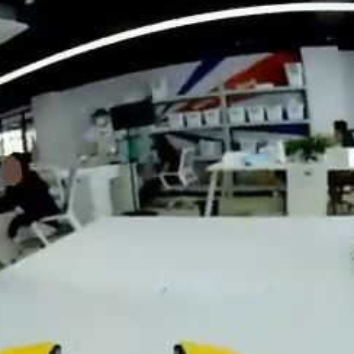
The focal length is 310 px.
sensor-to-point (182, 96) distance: 18 ft
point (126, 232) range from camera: 4 ft
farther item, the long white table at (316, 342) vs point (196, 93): point (196, 93)
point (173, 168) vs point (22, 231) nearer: point (22, 231)
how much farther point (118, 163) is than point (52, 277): 13 ft
